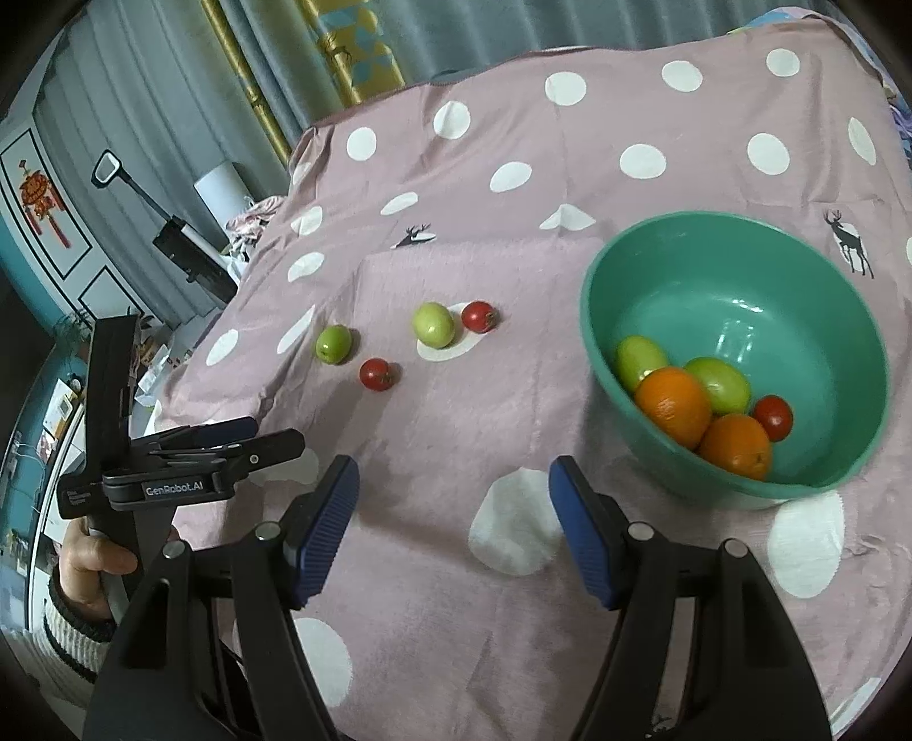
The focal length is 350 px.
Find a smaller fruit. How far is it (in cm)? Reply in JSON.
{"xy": [334, 343], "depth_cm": 32.2}
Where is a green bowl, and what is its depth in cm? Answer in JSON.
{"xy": [727, 286], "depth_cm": 21.0}
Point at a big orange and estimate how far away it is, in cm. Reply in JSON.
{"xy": [670, 394], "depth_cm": 14.1}
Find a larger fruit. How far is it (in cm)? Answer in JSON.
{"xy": [727, 387], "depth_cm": 16.0}
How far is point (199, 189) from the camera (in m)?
0.85
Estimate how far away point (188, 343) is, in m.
1.62
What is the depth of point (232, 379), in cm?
38.7
